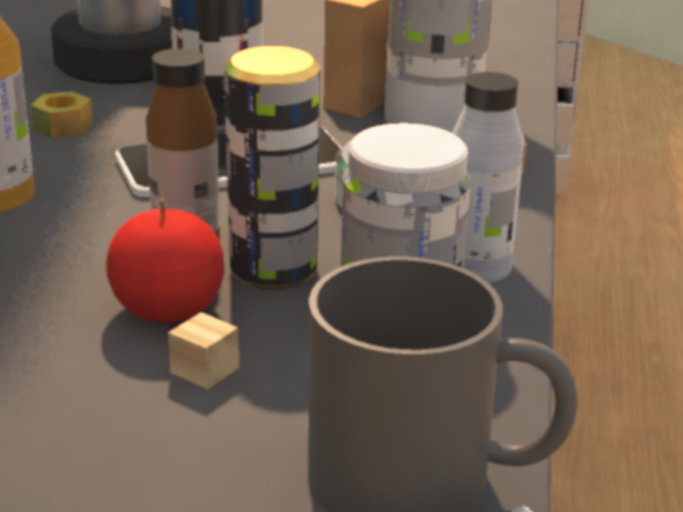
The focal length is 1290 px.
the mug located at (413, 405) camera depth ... 53.5 centimeters
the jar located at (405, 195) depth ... 68.5 centimeters
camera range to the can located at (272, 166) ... 71.7 centimeters
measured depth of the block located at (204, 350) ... 65.5 centimeters
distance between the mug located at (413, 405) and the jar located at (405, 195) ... 17.8 centimeters
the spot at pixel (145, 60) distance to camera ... 104.8 centimeters
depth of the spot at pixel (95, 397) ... 65.7 centimeters
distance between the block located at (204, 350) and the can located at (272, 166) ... 12.1 centimeters
